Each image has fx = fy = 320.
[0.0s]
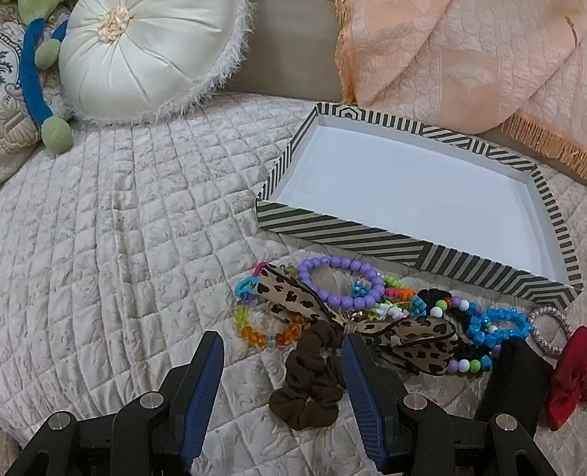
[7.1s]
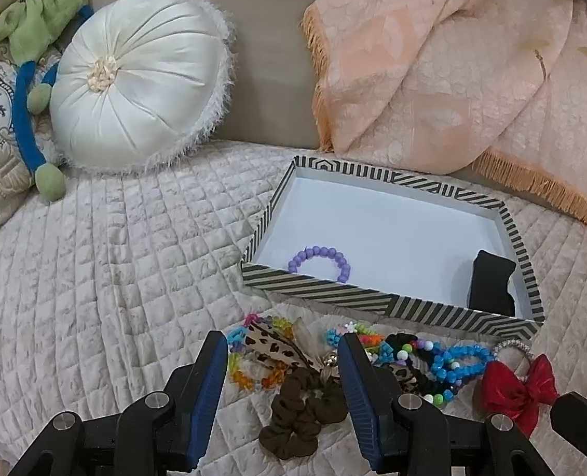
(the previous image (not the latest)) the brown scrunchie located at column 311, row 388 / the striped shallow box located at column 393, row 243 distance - 135 mm
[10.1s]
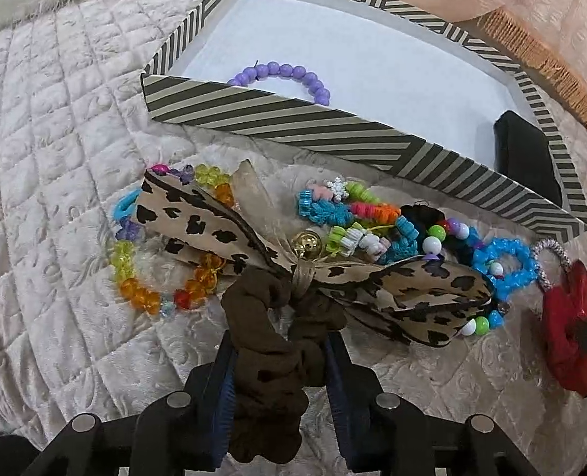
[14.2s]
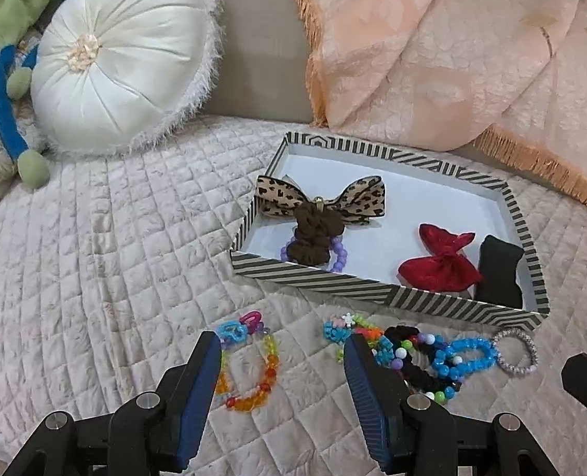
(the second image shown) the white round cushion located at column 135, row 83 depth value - 437 mm
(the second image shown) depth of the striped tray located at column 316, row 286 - 296 mm
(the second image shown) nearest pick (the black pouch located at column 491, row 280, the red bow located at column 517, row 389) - the red bow
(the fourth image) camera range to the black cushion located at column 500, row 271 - 278 mm
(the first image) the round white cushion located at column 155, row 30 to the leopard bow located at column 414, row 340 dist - 522 mm
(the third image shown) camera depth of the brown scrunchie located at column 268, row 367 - 98 mm
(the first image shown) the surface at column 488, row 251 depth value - 286 mm
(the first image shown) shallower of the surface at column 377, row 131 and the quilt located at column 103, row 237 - the quilt located at column 103, row 237
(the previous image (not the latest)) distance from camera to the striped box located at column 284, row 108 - 152 mm
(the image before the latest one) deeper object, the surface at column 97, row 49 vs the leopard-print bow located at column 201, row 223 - the surface at column 97, row 49
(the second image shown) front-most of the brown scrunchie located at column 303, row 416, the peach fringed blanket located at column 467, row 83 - the brown scrunchie
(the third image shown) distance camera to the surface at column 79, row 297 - 120 mm
